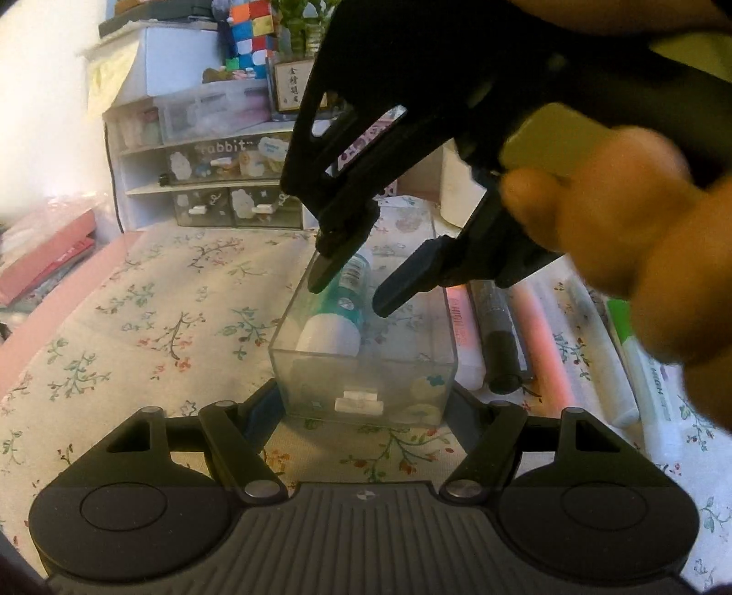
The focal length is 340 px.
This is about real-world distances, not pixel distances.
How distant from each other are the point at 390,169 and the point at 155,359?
0.165m

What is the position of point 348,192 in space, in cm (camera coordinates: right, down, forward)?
(-0.5, -3.9, 11.0)

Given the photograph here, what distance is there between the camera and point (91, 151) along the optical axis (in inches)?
15.99

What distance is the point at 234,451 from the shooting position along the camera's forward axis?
71 mm

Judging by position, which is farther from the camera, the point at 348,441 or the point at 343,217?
the point at 348,441

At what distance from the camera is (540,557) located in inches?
1.50

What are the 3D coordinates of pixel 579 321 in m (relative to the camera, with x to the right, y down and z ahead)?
(0.149, 0.009, 0.205)

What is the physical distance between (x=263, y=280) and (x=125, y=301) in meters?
0.114

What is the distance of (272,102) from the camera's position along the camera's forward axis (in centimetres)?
30.9

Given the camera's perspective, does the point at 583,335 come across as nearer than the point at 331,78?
No

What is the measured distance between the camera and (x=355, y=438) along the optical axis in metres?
0.142

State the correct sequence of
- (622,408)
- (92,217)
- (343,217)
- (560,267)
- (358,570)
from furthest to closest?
1. (92,217)
2. (560,267)
3. (622,408)
4. (343,217)
5. (358,570)

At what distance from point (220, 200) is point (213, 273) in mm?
95

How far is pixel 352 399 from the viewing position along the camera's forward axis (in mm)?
131

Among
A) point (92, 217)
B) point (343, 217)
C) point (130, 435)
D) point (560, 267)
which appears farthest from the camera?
point (92, 217)

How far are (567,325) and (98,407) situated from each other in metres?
0.295

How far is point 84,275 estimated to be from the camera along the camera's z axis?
25.2 centimetres

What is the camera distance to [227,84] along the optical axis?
0.231m

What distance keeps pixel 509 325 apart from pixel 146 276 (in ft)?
0.886

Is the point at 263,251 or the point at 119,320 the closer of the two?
the point at 119,320

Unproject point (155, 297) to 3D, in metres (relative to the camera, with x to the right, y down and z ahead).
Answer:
(-0.157, -0.009, 0.221)

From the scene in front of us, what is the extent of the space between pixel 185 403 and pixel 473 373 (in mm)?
145

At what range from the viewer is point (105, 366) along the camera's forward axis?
164 mm
